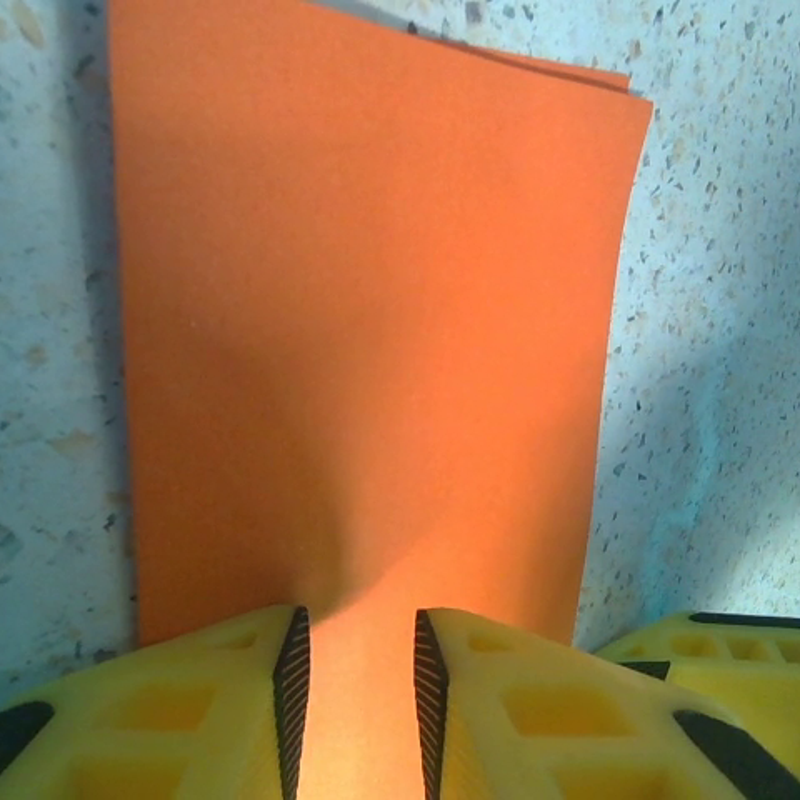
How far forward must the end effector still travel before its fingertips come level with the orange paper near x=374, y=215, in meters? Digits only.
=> 0.018
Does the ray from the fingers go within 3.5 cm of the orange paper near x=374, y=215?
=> No
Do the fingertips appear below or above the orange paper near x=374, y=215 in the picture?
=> Below
